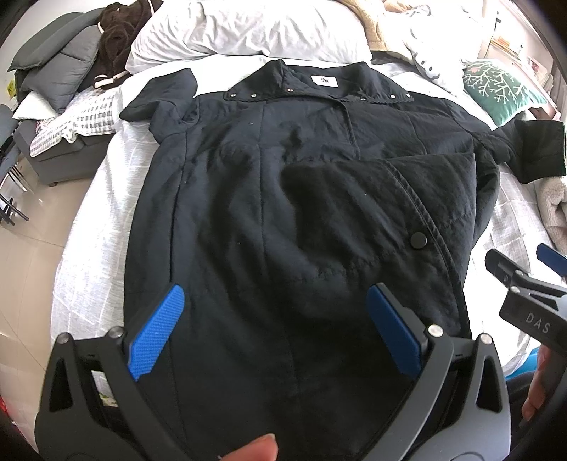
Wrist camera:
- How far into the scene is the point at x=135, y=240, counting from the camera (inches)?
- 8.4 inches
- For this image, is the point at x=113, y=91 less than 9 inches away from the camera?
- No
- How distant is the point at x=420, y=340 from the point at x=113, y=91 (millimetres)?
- 835 millimetres
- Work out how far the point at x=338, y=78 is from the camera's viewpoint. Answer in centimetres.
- 40.2 centimetres
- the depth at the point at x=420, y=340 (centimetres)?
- 6.0 centimetres
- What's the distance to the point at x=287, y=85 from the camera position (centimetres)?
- 36.4 centimetres
